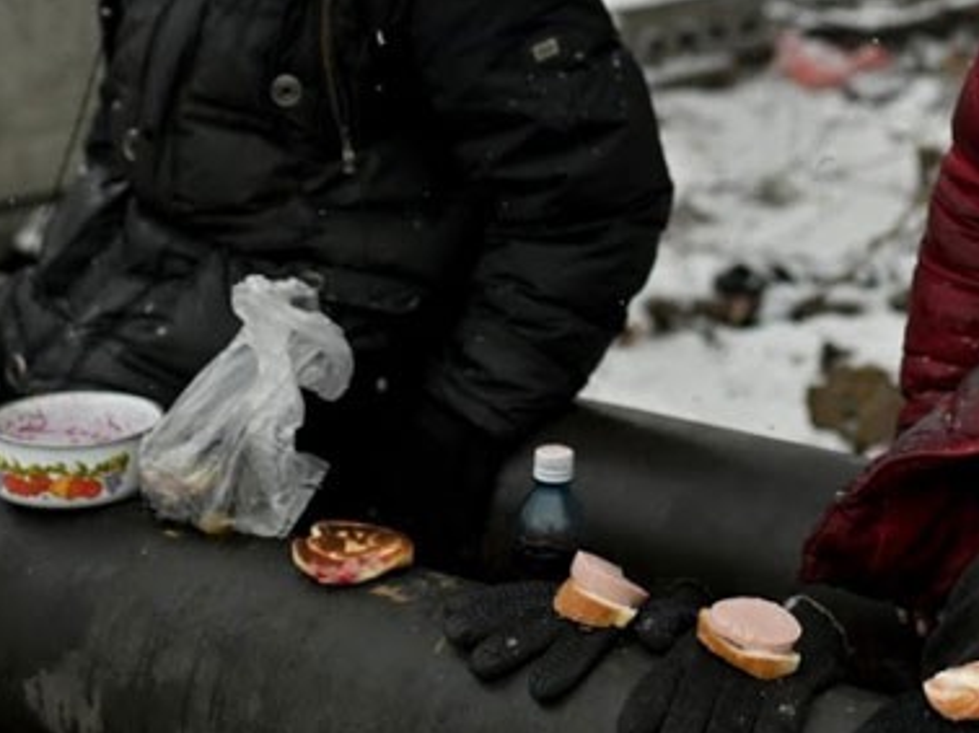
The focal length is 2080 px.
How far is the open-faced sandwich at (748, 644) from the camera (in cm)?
230.3
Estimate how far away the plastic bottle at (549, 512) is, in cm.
282.4
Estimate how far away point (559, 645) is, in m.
2.389
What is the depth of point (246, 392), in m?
2.797
